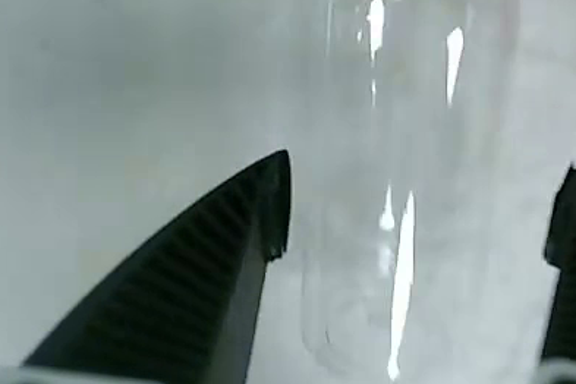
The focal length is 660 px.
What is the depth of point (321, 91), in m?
0.165
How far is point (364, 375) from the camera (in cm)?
18.5
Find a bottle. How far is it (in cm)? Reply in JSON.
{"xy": [418, 12], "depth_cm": 16.0}
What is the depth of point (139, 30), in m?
0.162
